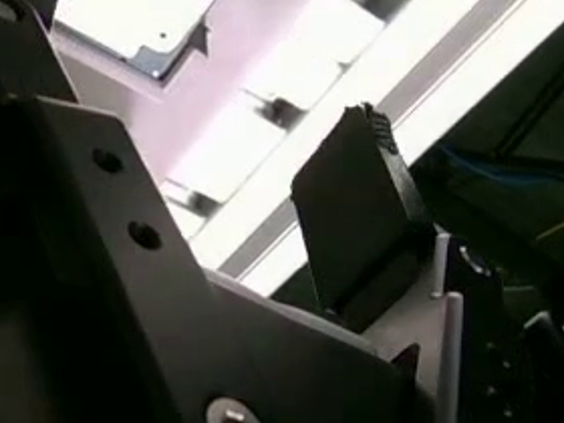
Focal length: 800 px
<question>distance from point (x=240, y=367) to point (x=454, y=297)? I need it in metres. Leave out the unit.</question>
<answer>0.048</answer>
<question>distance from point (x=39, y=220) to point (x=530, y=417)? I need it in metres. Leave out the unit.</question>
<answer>0.063</answer>
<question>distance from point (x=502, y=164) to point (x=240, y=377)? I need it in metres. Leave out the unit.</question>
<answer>1.148</answer>
